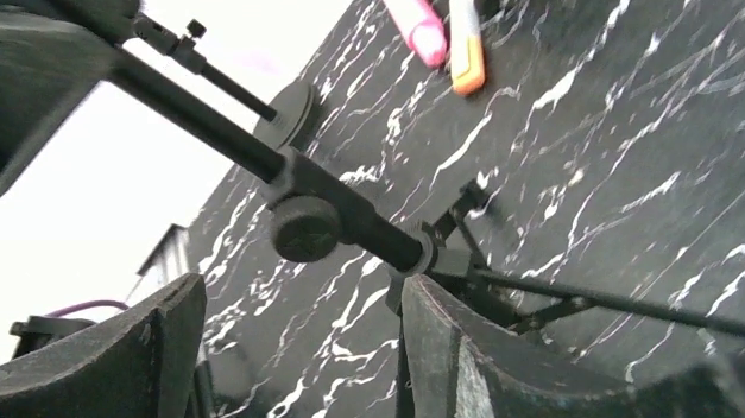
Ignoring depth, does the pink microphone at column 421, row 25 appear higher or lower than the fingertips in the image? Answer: In the image, the pink microphone at column 421, row 25 appears higher than the fingertips.
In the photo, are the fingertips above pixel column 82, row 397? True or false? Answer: True.
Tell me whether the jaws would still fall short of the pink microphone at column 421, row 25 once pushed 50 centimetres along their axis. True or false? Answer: false
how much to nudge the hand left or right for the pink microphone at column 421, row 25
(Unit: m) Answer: Estimate: 0.086 metres to the right.
